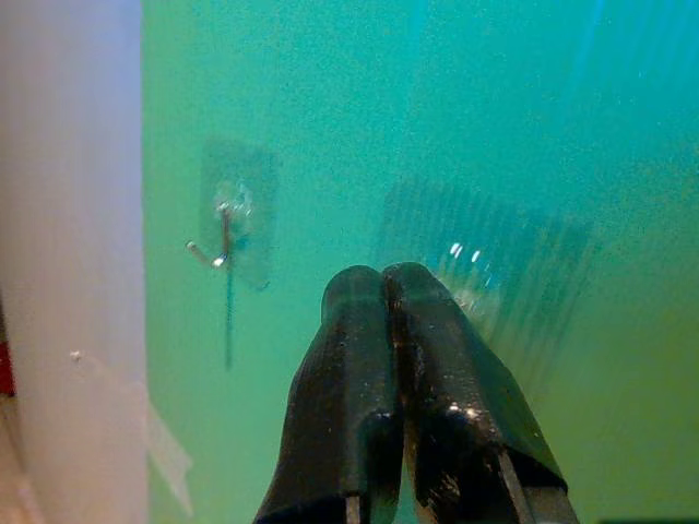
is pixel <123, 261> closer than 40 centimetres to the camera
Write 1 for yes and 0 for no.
1
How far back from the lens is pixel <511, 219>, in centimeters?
11.2 centimetres.
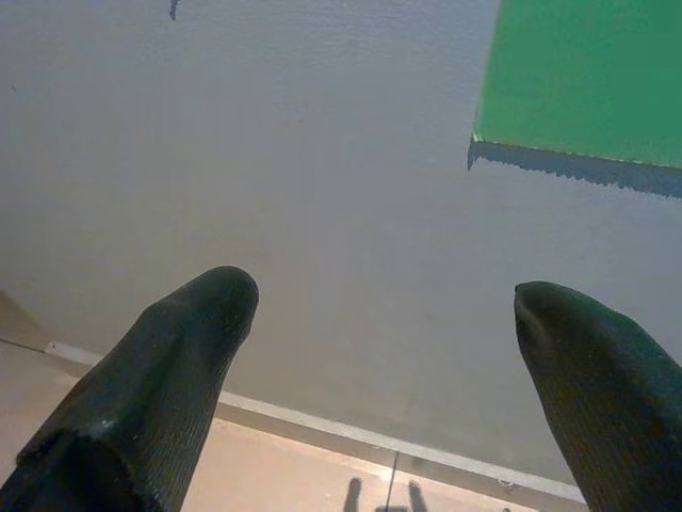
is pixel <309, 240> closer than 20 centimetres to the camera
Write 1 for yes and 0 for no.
0
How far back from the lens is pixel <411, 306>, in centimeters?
40.1 centimetres.
